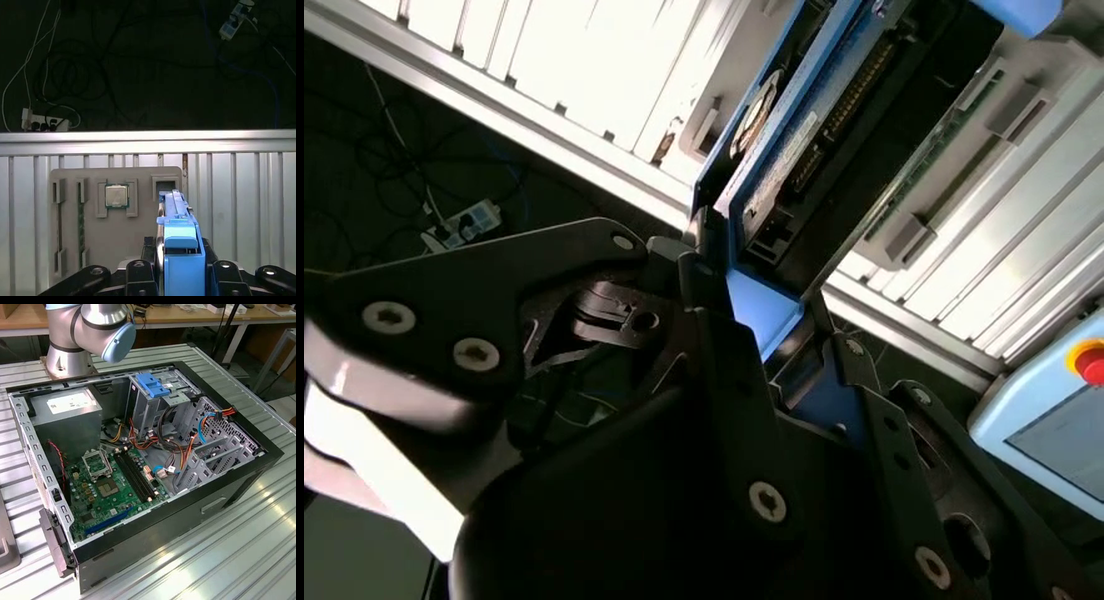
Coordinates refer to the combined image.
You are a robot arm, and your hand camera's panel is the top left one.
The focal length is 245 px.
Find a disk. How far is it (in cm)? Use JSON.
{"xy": [175, 206], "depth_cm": 18.2}
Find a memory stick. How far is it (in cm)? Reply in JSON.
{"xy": [81, 222], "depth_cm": 36.9}
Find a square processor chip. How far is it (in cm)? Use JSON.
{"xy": [115, 196], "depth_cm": 37.2}
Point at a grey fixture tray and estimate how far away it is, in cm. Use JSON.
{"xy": [121, 247], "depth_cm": 38.5}
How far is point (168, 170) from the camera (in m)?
0.389
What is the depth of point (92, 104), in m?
1.218
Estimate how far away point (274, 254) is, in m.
0.402
